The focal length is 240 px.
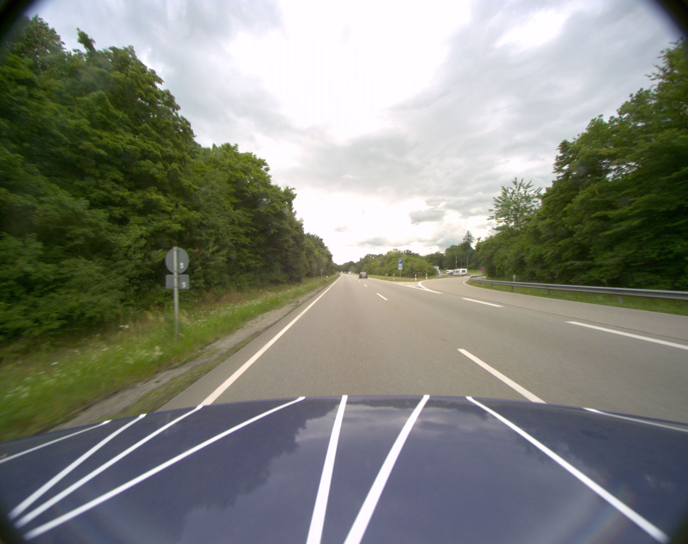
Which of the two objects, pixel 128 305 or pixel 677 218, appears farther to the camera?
pixel 677 218

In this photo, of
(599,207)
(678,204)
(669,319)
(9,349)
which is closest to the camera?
(9,349)

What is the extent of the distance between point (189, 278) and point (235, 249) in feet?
14.6

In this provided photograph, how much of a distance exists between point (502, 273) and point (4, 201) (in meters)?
35.0

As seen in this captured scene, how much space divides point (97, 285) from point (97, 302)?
128 cm

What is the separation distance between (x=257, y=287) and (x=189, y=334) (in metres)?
14.2

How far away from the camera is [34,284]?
19.6ft

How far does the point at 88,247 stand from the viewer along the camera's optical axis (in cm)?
776

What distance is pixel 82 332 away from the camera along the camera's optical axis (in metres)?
7.02

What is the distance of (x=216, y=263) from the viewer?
12.9 m

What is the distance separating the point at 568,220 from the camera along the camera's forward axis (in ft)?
48.9

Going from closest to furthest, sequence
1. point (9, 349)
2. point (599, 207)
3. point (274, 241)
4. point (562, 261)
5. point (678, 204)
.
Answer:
point (9, 349) < point (678, 204) < point (599, 207) < point (562, 261) < point (274, 241)

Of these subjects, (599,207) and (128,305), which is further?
(599,207)

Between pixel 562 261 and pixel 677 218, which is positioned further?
pixel 562 261

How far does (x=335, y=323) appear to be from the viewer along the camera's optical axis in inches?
311

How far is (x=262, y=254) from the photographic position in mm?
20055

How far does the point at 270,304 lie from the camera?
11.5 m

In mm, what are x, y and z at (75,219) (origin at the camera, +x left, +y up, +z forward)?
(7955, 1617, 7117)

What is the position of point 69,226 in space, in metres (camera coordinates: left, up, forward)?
(8.27, 1.43, 7.25)

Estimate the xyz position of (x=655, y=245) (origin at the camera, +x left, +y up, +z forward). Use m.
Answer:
(-14.03, 1.30, 10.94)

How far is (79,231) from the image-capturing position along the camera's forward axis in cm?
725

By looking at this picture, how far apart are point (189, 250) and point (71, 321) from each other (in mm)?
6051

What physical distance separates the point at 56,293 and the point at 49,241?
2325 mm
